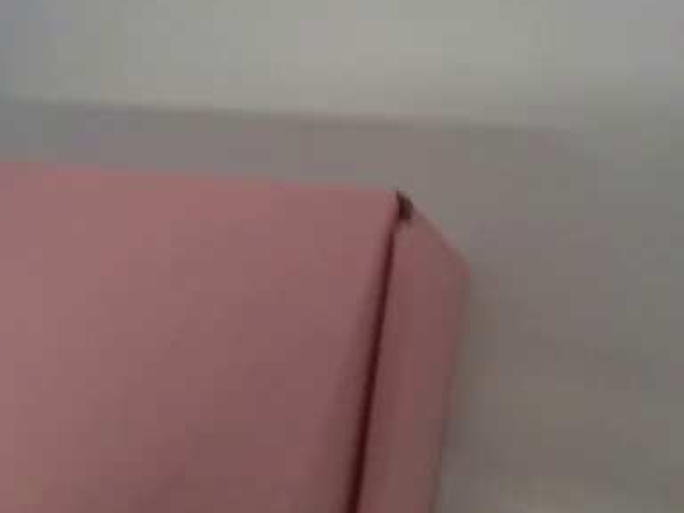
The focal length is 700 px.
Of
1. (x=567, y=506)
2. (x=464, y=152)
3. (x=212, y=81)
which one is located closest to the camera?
(x=567, y=506)

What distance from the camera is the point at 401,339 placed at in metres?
0.111

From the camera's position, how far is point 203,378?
4.22 inches

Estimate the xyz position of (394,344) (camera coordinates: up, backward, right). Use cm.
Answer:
(-1.4, -11.0, 0.8)

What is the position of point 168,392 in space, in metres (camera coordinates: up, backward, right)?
(-0.021, -0.108, -0.027)

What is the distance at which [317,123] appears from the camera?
17.5 cm

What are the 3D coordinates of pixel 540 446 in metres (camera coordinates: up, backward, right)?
(-0.040, -0.141, 0.042)

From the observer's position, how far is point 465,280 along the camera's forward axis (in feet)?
0.494

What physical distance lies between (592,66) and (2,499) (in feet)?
0.459

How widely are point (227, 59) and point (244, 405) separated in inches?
4.53

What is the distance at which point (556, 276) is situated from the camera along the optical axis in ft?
0.479

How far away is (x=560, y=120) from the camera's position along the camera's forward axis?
0.497 feet

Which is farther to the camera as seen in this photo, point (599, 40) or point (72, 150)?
point (72, 150)

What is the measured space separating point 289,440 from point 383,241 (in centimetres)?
3.4

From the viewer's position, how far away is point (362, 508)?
0.359 ft

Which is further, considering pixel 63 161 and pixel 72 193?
pixel 63 161

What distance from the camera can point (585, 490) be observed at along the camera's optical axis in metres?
0.136

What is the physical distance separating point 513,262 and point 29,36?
0.163 m

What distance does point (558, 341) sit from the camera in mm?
144

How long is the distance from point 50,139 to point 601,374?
165mm

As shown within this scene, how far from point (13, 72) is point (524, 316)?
0.558ft

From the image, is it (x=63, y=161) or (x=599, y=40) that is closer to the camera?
(x=599, y=40)

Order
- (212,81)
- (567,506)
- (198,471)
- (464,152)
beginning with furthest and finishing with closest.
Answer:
(212,81) → (464,152) → (567,506) → (198,471)
